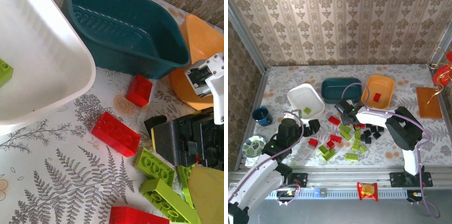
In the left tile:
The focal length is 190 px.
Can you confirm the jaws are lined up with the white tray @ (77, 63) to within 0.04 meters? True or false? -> true
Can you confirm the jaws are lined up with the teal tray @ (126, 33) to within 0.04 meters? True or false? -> false
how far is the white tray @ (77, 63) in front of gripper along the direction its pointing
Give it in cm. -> about 18.5 centimeters
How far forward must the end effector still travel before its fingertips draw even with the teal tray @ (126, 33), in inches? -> about 14.7 inches
